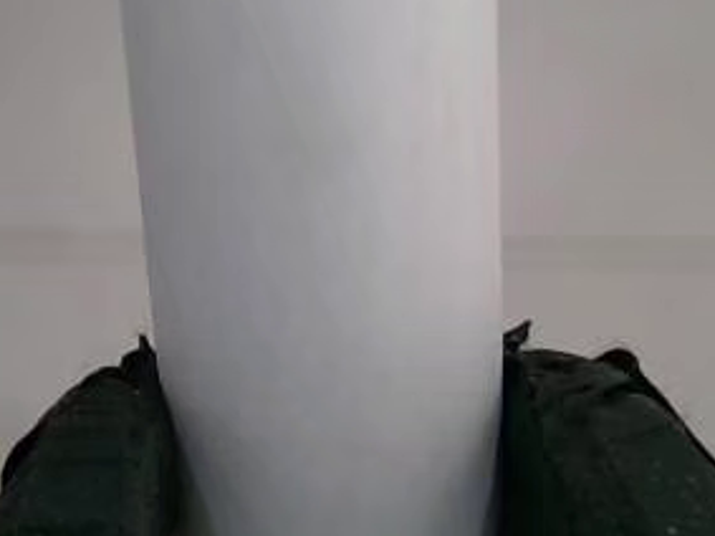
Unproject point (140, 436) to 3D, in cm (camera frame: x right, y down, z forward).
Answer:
(-1.7, 1.3, 7.9)

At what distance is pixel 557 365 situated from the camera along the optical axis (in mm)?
91

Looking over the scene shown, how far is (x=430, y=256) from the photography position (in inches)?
3.25

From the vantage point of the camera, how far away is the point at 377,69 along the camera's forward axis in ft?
0.254

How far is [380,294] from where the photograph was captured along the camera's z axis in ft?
0.265

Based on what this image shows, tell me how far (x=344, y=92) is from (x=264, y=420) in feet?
0.090

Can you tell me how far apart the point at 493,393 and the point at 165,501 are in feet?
0.098

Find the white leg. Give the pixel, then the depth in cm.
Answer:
(314,125), 7.7 cm

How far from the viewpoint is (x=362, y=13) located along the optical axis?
7.6cm

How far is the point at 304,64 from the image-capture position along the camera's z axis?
3.00 inches

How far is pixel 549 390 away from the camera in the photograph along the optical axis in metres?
0.085

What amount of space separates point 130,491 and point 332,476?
1.8cm

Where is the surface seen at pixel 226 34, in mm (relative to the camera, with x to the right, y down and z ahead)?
(-10, -18, 76)

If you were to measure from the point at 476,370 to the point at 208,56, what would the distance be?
0.113ft

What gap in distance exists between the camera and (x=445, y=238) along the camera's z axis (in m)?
0.083
